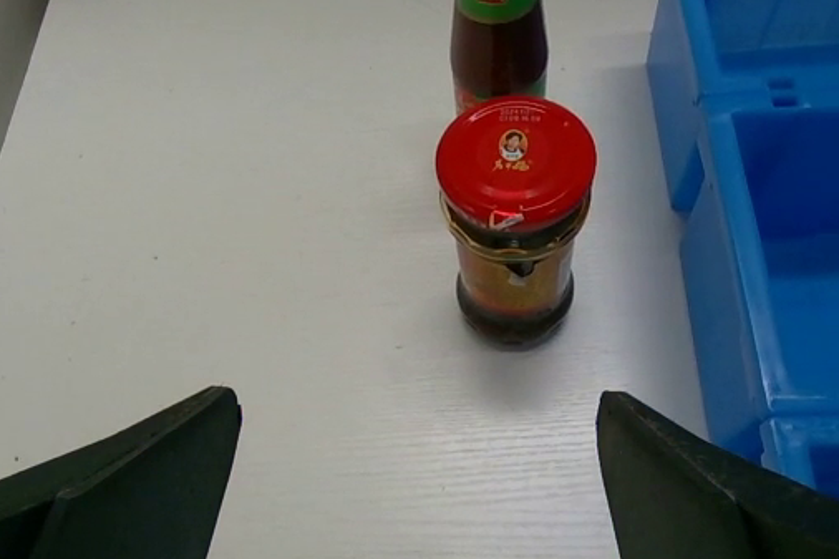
In the actual world, the red-lidded jar at [518, 158] is how far from the bottle at [499, 47] in centimeters?
Answer: Straight line: 9.0 centimetres.
the red-lidded jar at [518, 158] broader than 14 centimetres
Write 1 for yes and 0 for no.
Answer: 0
I want to know how far the blue bin at [775, 17] is from the camera. Answer in centimeters.
Answer: Looks like 42.0 centimetres.
